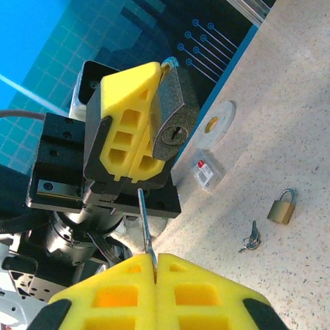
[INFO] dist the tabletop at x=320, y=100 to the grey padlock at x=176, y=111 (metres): 0.34
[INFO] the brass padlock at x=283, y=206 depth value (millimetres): 314
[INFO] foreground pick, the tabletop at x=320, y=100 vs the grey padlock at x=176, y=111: grey padlock
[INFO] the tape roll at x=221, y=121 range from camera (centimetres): 57
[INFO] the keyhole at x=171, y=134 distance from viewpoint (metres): 0.11
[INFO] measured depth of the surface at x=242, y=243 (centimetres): 35
